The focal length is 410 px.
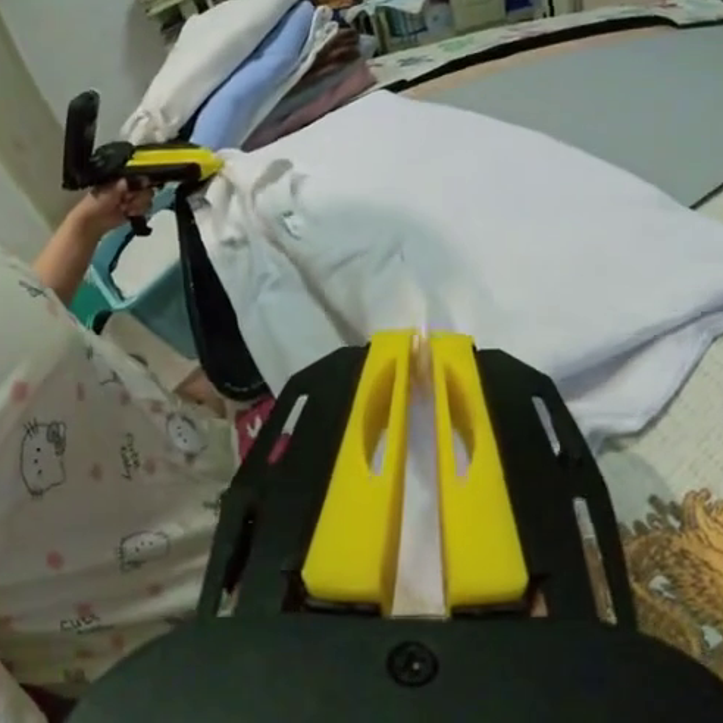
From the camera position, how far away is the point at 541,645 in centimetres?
4.5

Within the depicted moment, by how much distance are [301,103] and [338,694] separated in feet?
4.242

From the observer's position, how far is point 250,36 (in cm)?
89.0

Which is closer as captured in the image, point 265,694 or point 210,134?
point 265,694

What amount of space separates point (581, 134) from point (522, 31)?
1134mm

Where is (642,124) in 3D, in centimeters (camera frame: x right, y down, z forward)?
(52.5, -45.8, 59.1)

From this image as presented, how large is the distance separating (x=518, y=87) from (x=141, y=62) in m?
4.130

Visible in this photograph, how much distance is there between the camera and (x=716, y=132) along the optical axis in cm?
51.9

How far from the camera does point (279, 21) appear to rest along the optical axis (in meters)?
0.932

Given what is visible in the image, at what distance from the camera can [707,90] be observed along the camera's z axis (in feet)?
2.040

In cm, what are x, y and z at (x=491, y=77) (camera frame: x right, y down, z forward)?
(31.7, -74.1, 88.7)

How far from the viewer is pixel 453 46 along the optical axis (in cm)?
126.7

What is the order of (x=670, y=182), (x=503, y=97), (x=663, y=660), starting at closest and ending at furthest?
(x=663, y=660), (x=670, y=182), (x=503, y=97)

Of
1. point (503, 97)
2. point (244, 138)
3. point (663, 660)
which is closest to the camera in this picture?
point (663, 660)

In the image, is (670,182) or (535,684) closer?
(535,684)

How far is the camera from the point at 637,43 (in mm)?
892

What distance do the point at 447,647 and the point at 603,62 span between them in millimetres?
1313

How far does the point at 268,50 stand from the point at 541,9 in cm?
374.6

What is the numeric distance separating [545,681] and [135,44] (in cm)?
482.5

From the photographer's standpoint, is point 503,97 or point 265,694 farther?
point 503,97

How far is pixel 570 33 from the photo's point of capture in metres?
0.993

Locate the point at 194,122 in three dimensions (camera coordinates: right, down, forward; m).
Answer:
(-0.431, -0.579, 0.893)

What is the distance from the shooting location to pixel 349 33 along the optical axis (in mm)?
1008
